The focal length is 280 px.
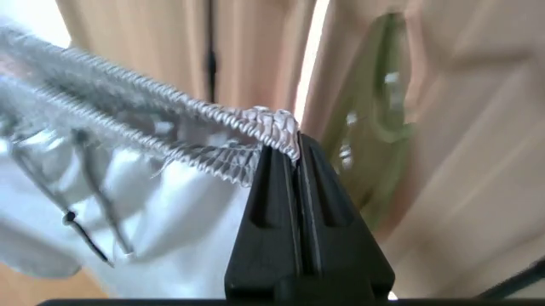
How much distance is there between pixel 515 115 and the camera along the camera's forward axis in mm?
503

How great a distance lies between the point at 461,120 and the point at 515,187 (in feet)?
0.61

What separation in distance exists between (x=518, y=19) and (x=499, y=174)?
0.31m

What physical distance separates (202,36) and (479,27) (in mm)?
634

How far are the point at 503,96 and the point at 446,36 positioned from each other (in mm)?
154

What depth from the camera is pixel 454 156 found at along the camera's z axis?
0.61 meters

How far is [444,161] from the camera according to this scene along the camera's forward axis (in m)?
0.63

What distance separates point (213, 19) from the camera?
0.74 meters

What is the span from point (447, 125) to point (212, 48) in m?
0.63

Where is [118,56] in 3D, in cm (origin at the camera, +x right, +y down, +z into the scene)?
(-56.8, -36.9, 104.0)

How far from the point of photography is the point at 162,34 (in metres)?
0.86

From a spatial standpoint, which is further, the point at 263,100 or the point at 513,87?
the point at 263,100

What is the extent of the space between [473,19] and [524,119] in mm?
210

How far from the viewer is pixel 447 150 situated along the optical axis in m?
0.62

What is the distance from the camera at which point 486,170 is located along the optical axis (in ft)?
1.94

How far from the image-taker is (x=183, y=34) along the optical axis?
33.28 inches

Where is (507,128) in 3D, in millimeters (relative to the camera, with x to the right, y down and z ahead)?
(454, -49, 523)

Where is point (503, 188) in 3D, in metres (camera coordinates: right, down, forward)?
(0.503, 0.073, 0.590)

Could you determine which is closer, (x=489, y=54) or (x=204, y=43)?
(x=489, y=54)

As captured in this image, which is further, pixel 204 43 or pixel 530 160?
pixel 204 43

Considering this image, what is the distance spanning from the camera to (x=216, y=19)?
2.402 ft
